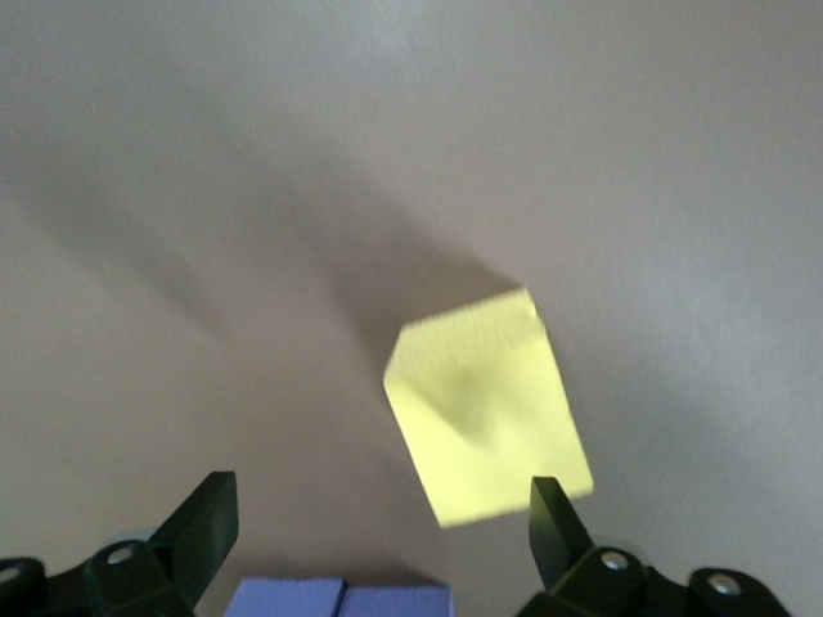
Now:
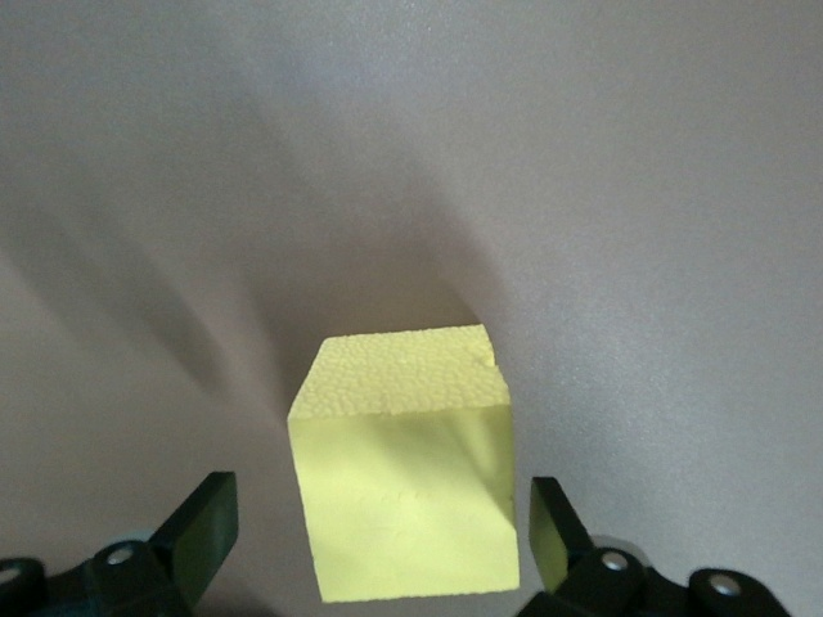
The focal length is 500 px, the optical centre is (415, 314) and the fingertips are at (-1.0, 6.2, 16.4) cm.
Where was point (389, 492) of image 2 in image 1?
[469, 425]
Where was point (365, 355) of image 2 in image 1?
[434, 333]
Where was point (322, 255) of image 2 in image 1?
[385, 262]
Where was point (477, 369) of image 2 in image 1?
[521, 323]
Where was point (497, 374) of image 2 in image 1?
[536, 323]
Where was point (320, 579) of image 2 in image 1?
[435, 505]
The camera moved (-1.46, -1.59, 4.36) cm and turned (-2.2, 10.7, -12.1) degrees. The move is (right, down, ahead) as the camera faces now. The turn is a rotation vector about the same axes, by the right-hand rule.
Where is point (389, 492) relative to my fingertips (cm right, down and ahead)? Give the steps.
In image 1: (469, 425)
Lens distortion: small
With the camera's turn undone = (469, 425) rotated by (2.2, -10.7, 12.1) degrees = (354, 404)
Parallax in y = 404 - 492 = -88 px
Pixels from centre = 404 - 314 = 90 px
Depth = (focal length * move down - pixels from centre * move ahead) / parallax = (500 * (-1.59) - 90 * 4.36) / (-88) = (-795 - 392.4) / (-88) = -1187.4 / (-88) = 13.5 cm
Right of the camera = (x - centre x) * depth / focal length = (389 - 415) * 13.5 / 500 = -0.7 cm
Down from the camera = (y - centre y) * depth / focal length = (492 - 314) * 13.5 / 500 = 4.8 cm
From the fingertips = (right, down, depth) - fingertips = (-0.7, 4.8, 13.5) - (-1.0, 6.2, 16.4) = (0.3, -1.4, -2.9) cm
Is that point where the fingertips would close? maybe
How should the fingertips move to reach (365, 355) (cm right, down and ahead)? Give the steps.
In image 1: (434, 333)
Lens distortion: small
With the camera's turn undone = (434, 333) rotated by (2.2, -10.7, 12.1) degrees = (338, 308)
Parallax in y = 308 - 355 = -47 px
Pixels from centre = 308 - 314 = -6 px
Depth = (focal length * move down - pixels from centre * move ahead) / parallax = (500 * (-1.59) - (-6) * 4.36) / (-47) = (-795 - (-26.16)) / (-47) = -768.84 / (-47) = 16.4 cm
Right of the camera = (x - centre x) * depth / focal length = (365 - 415) * 16.4 / 500 = -1.6 cm
Down from the camera = (y - centre y) * depth / focal length = (355 - 314) * 16.4 / 500 = 1.3 cm
From the fingertips = (right, down, depth) - fingertips = (-1.6, 1.3, 16.4) - (-1.0, 6.2, 16.4) = (-0.6, -4.9, 0.0) cm
Is that point where the fingertips would close? no
